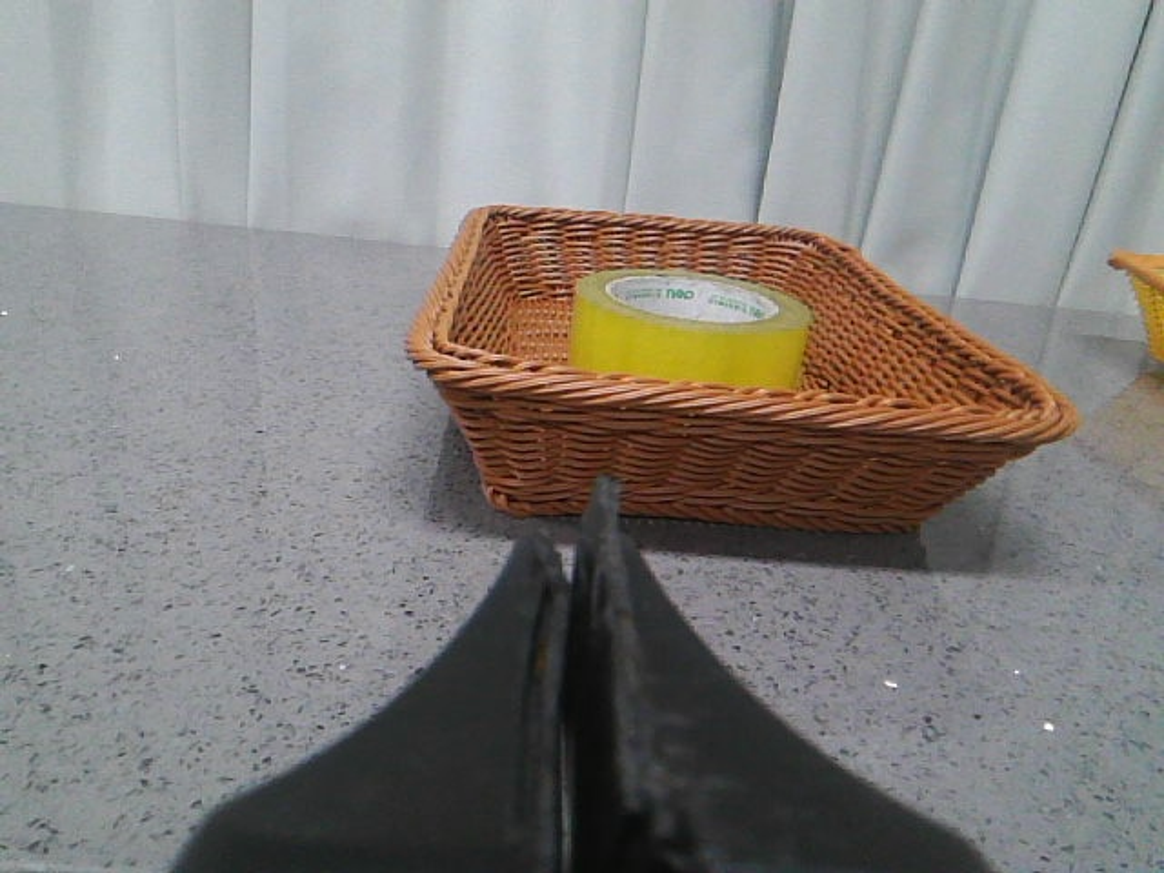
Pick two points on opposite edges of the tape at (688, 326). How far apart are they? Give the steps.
Physical span ≈ 10.4 cm
Opposite edges: (572, 313), (806, 338)
Span in the image = √((806 − 572)² + (338 − 313)²) = 235 px
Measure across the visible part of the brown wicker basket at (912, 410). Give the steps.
Physical span ≈ 24.1 cm
Opposite edges: (409, 354), (1052, 387)
Span in the image = √((1052 − 409)² + (387 − 354)²) = 644 px
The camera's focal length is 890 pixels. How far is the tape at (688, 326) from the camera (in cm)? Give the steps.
Depth = focal length × physical span / span in the image = 890 × 10.4 / 235 = 39.4 cm
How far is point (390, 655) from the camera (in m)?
0.256
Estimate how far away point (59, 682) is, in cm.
23.4
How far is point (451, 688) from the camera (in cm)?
7.9
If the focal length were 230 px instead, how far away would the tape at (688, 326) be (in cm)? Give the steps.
Depth = focal length × physical span / span in the image = 230 × 10.4 / 235 = 10.2 cm
